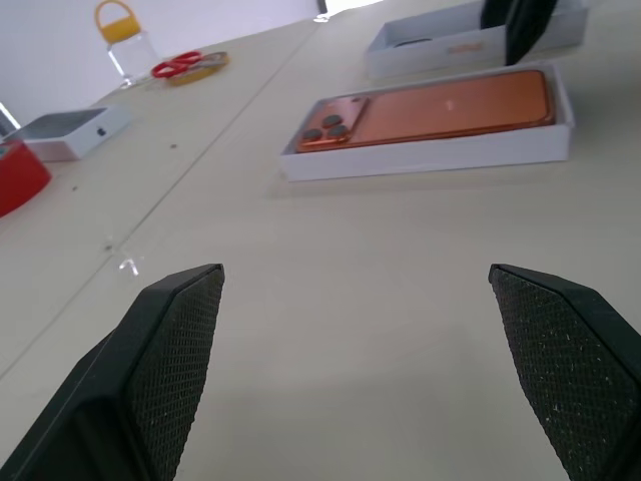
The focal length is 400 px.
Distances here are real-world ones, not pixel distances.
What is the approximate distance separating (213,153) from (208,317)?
286 millimetres

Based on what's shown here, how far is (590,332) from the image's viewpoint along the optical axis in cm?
6.6

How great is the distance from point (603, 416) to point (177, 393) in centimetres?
7.2

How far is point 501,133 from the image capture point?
212 millimetres

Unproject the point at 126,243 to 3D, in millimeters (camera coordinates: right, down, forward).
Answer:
(-139, 1, 282)

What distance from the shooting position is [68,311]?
24.1 centimetres

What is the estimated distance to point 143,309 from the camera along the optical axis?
71 millimetres

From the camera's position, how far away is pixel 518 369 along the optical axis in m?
0.090

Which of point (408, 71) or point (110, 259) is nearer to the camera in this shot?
point (110, 259)

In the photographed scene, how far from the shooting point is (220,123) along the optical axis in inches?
16.03

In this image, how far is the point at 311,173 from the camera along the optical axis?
0.269m

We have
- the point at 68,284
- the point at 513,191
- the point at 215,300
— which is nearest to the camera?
the point at 215,300

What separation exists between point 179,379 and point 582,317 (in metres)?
0.073

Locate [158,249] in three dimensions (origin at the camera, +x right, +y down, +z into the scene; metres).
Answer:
(-0.108, 0.005, 0.263)

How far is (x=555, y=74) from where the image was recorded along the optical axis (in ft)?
0.796

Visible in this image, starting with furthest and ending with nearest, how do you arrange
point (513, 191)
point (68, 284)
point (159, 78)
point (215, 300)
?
1. point (159, 78)
2. point (68, 284)
3. point (513, 191)
4. point (215, 300)

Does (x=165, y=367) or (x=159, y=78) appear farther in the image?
(x=159, y=78)

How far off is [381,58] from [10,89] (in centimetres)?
80.7

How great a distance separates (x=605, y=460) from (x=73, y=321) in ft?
0.840

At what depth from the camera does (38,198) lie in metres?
0.410

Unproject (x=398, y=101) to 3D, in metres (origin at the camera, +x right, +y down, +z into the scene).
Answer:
(0.055, -0.100, 0.282)

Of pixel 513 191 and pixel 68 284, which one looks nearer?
pixel 513 191
